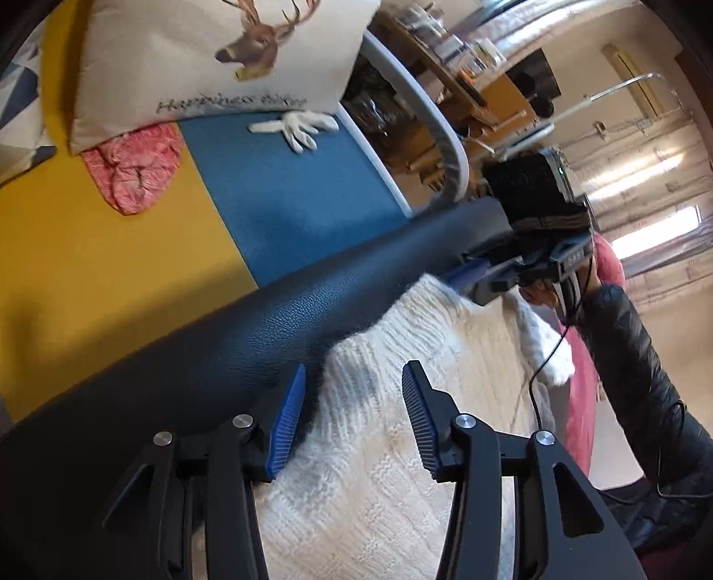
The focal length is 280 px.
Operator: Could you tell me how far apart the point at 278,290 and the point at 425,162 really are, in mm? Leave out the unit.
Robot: 1119
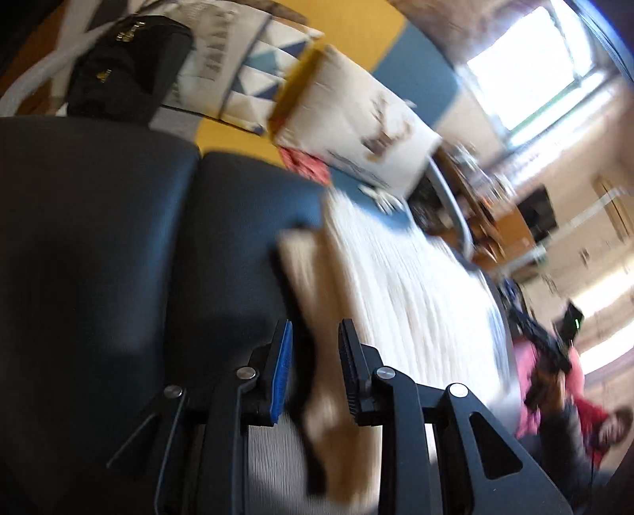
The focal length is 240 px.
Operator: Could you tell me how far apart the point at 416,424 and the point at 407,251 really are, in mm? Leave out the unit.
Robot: 213
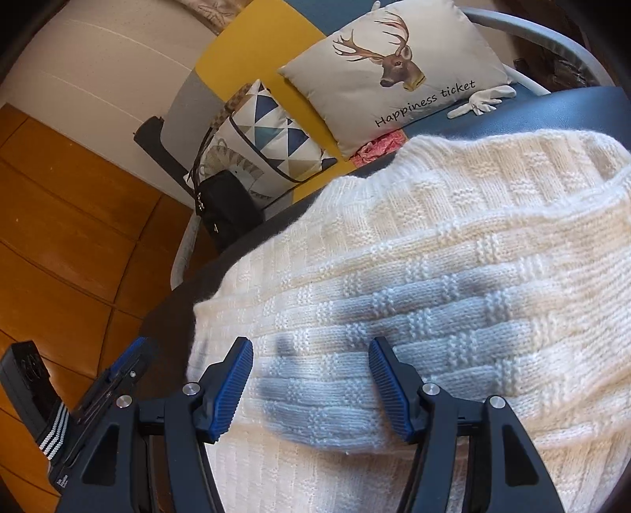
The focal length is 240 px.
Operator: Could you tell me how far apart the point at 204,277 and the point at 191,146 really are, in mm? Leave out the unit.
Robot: 655
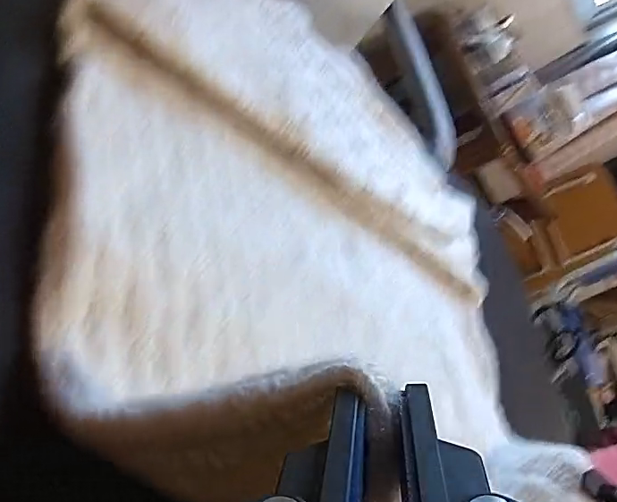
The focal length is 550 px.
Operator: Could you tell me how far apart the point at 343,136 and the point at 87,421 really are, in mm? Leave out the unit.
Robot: 290
